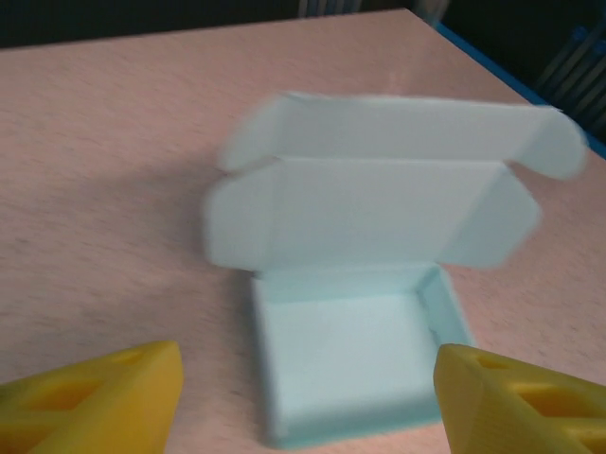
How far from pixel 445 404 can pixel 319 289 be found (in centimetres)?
19.9

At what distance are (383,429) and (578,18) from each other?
62.6 centimetres

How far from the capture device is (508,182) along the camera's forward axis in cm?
22.3

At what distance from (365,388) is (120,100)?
37.3 cm

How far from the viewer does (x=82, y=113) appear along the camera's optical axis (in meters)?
0.373

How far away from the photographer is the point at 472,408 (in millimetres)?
74

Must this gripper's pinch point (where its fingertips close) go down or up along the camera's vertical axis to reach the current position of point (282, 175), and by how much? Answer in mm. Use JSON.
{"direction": "up", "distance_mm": 61}

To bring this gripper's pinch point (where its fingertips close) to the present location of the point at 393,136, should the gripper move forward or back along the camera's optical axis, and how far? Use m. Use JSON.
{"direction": "forward", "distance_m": 0.089}

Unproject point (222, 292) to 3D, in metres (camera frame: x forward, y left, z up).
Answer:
(0.289, 0.063, -0.052)

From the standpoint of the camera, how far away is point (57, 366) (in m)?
0.237

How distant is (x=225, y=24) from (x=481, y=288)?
18.86 inches

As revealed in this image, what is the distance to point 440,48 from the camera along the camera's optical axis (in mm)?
619

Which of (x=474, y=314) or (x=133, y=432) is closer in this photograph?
(x=133, y=432)

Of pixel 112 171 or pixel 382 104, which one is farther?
pixel 112 171

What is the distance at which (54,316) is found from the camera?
0.254m

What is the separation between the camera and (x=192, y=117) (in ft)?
1.311

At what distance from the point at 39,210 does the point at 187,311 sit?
154 mm

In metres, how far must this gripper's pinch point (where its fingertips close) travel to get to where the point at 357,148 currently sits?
0.121

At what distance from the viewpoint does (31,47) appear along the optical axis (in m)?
0.418

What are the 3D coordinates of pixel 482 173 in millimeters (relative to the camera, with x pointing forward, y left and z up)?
(220, -108, 32)

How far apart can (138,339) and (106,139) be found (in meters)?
0.208

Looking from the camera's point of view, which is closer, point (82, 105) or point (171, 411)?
point (171, 411)

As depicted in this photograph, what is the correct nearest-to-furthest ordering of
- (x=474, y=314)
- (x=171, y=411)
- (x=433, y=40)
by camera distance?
(x=171, y=411) → (x=474, y=314) → (x=433, y=40)

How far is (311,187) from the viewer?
0.204m

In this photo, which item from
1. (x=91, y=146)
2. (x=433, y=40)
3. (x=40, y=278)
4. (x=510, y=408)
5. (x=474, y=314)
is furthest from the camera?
(x=433, y=40)

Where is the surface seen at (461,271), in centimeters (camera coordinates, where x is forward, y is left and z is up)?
(34.6, -14.9, -4.3)

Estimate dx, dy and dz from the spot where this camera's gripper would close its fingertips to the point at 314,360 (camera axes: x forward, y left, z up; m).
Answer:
(0.177, -0.007, -0.064)
